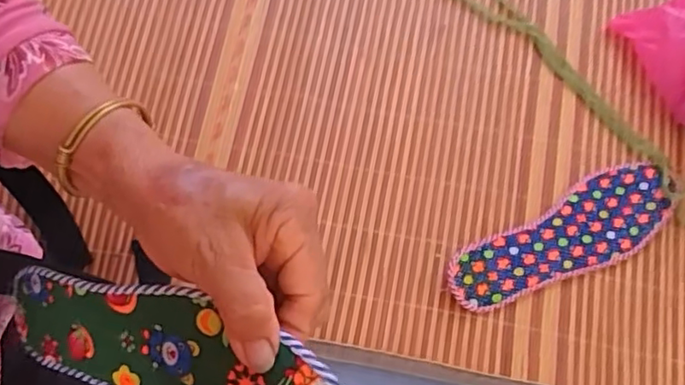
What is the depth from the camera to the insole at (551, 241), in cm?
50.6
